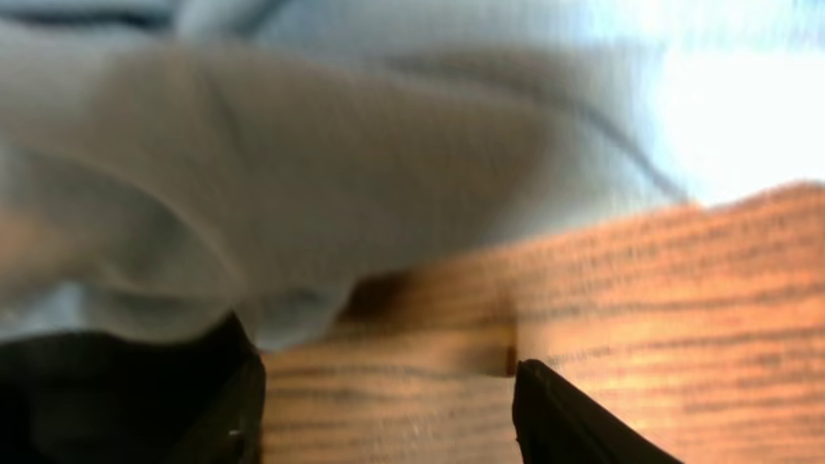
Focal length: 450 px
Prompt: remaining TCP advance to the fabric at pixel (355, 124)?
Response: 1.5 cm

Prompt: Side offset from my fingertips to the fabric at pixel (355, 124)?
Response: left by 0.6 cm

Prompt: Compute the displacement from the fingertips to the black garment at pixel (73, 397) in the end-effector frame.
Response: left by 7.2 cm, down by 0.9 cm and forward by 0.2 cm

